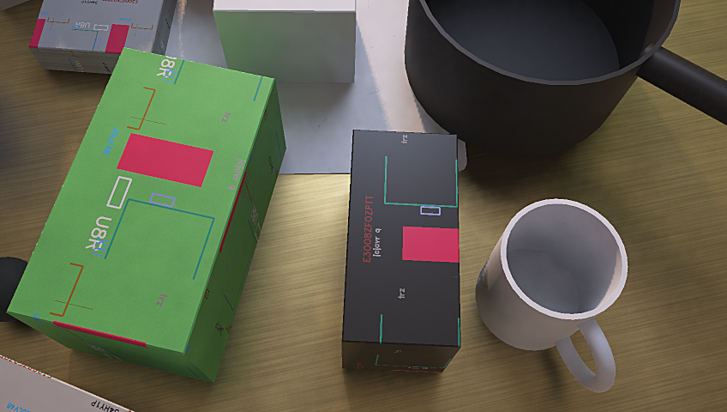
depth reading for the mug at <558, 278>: 45.6 cm
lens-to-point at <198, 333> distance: 36.3 cm
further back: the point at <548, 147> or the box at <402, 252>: The point at <548, 147>
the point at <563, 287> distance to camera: 45.4 cm
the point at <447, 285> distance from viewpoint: 37.7 cm
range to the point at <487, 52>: 52.4 cm
